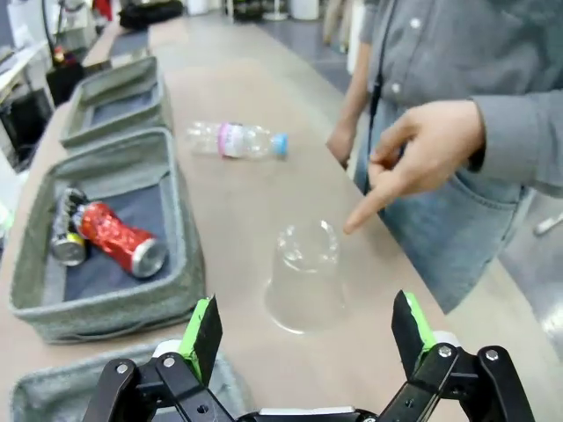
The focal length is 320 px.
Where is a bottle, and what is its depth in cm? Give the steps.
Pixel: (227, 140)
Edges: (236, 157), (238, 124)
Span in pixels = √((238 - 236)² + (157 - 124)²) = 33 px
Actual span ≈ 5.5 cm
Distance from the camera = focal length × actual span / span in pixels = 320 × 5.5 / 33 = 53.3 cm
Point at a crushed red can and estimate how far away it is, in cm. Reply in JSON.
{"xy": [135, 250], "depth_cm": 33.8}
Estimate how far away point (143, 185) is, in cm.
48.1
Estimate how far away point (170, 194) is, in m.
0.466
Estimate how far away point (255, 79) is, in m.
0.758
